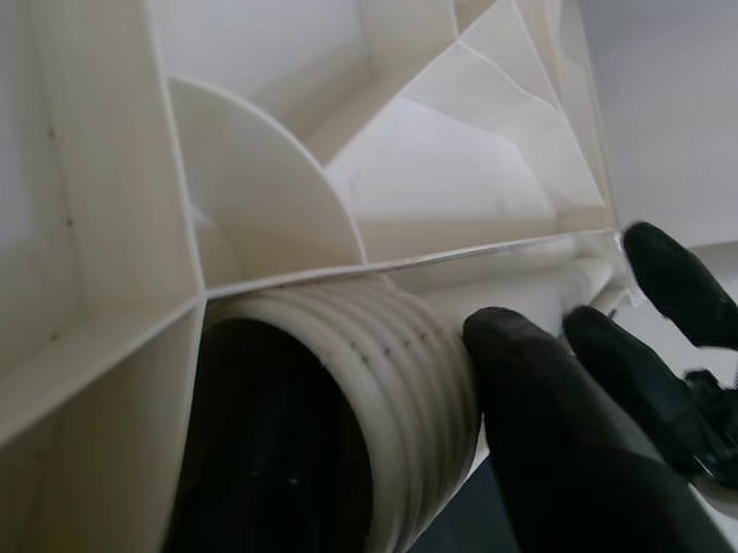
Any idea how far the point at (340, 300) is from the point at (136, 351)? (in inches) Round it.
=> around 1 inch
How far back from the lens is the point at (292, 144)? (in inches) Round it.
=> around 3 inches
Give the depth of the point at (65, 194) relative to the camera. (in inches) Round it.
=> around 3 inches
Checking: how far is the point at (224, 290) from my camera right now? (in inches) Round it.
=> around 3 inches
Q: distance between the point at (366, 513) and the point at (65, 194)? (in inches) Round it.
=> around 3 inches
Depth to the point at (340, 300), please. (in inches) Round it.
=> around 3 inches
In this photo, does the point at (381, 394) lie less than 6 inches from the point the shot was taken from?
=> yes
